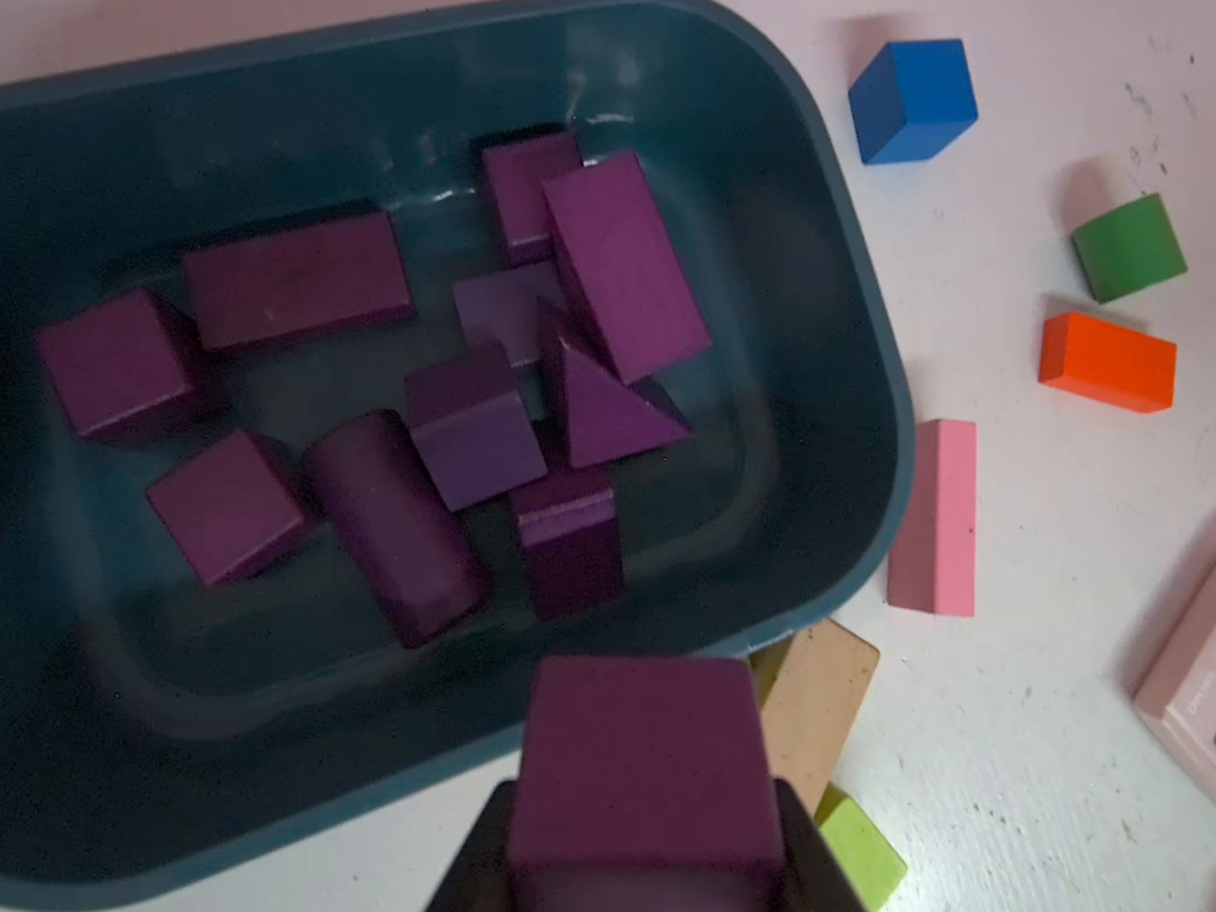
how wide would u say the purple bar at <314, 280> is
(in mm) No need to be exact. 31 millimeters
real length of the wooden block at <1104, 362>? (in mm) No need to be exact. 52 millimeters
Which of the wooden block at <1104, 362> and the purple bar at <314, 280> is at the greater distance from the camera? the wooden block
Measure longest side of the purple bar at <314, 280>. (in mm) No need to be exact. 59 millimeters
